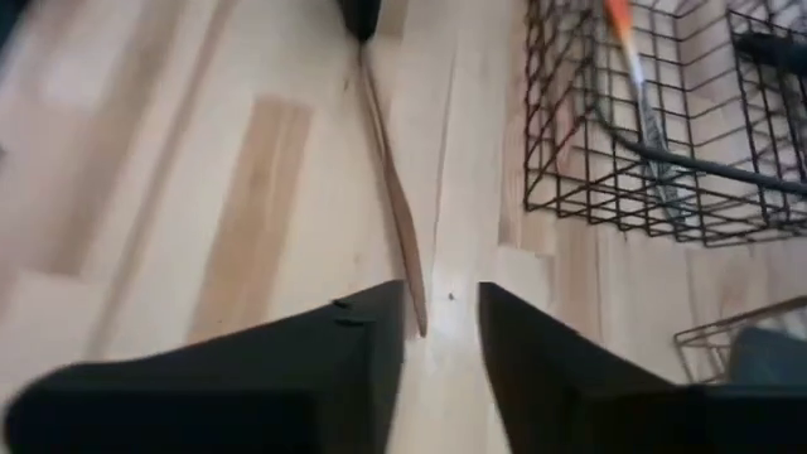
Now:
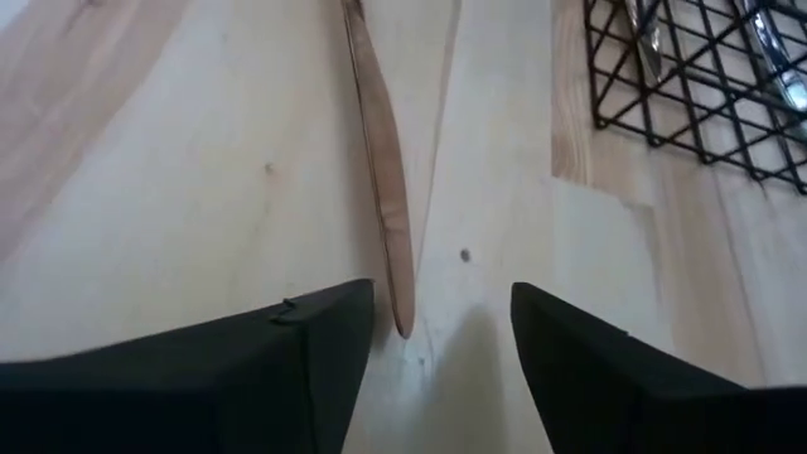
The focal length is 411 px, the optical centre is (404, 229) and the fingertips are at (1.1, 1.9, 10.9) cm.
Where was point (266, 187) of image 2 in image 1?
[355, 271]
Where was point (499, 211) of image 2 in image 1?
[469, 269]
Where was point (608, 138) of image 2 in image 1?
[533, 215]
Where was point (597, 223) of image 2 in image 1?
[521, 269]
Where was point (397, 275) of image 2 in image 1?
[418, 305]
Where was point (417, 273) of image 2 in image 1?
[429, 310]
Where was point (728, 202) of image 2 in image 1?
[601, 247]
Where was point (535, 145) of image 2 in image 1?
[489, 226]
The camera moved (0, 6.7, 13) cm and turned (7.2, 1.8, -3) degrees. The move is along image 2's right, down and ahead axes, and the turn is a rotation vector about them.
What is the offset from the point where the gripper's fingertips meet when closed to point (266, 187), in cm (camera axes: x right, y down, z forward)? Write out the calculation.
Match in image 1: (355, 271)
Lens distortion: small
With the camera's turn undone = (355, 271) rotated by (-7.2, -1.8, 3) degrees = (337, 321)
Shift in y = 321 - 187 = 134 px
Pixels from centre = 321 - 229 = 92 px
Depth = (focal length * move down - pixels from centre * move ahead) / shift = (411 * 6.7 - 92 * 13) / 134 = (2753.7 - 1196) / 134 = 1557.7 / 134 = 11.6 cm
Right of the camera = (x - centre x) * depth / focal length = (266 - 404) * 11.6 / 411 = -3.9 cm
Down from the camera = (y - centre y) * depth / focal length = (187 - 229) * 11.6 / 411 = -1.2 cm
Offset = (right, down, depth) - fingertips = (-3.9, -1.2, 11.6) - (1.1, 1.9, 10.9) = (-5.0, -3.1, 0.7) cm
Would closing now pinch that exact spot? no
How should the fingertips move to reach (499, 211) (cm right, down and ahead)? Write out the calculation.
Match in image 1: (469, 269)
Lens distortion: small
With the camera's turn undone = (469, 269) rotated by (-7.2, -1.8, 3) degrees = (453, 325)
Shift in y = 325 - 211 = 114 px
Pixels from centre = 325 - 229 = 96 px
Depth = (focal length * move down - pixels from centre * move ahead) / shift = (411 * 6.7 - 96 * 13) / 114 = (2753.7 - 1248) / 114 = 1505.7 / 114 = 13.2 cm
Right of the camera = (x - centre x) * depth / focal length = (499 - 404) * 13.2 / 411 = 3.1 cm
Down from the camera = (y - centre y) * depth / focal length = (211 - 229) * 13.2 / 411 = -0.6 cm
Offset = (right, down, depth) - fingertips = (3.1, -0.6, 13.2) - (1.1, 1.9, 10.9) = (2.0, -2.5, 2.3) cm
Would closing now pinch that exact spot? no
